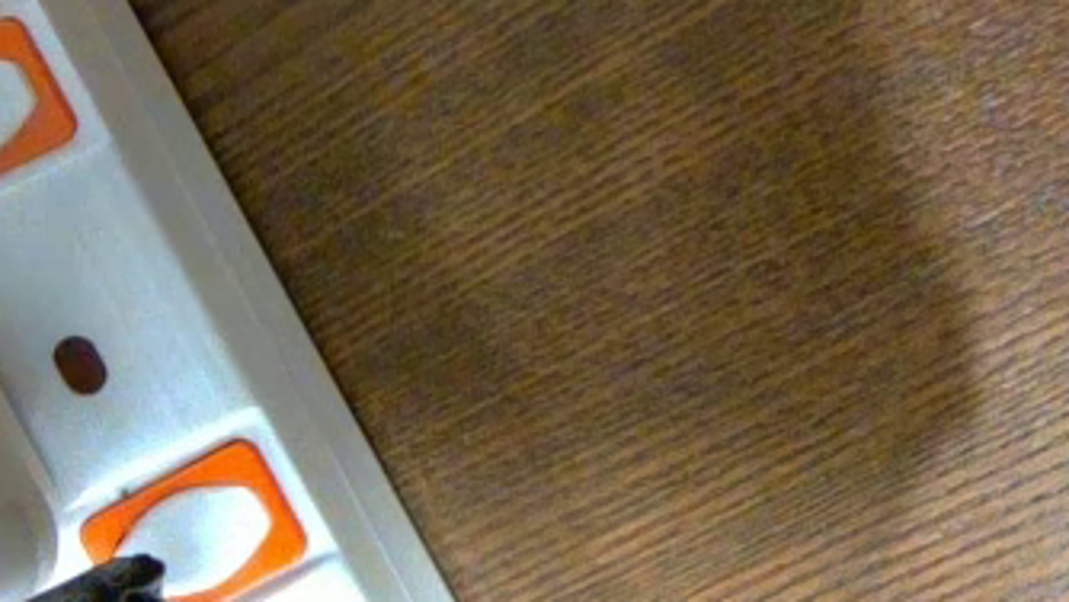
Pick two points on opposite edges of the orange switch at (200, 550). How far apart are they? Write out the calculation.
Real size ≈ 1.6 cm
Opposite edges: (162, 478), (226, 599)
Size in the image = √((226 − 162)² + (599 − 478)²) = 137 px
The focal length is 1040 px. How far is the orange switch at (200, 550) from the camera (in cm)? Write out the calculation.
Depth = focal length × real size / size in the image = 1040 × 1.6 / 137 = 12.1 cm
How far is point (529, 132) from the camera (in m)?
0.132
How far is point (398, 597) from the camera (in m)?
0.127
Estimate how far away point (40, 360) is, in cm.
11.6
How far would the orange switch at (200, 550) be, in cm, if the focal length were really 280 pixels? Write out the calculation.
Depth = focal length × real size / size in the image = 280 × 1.6 / 137 = 3.3 cm
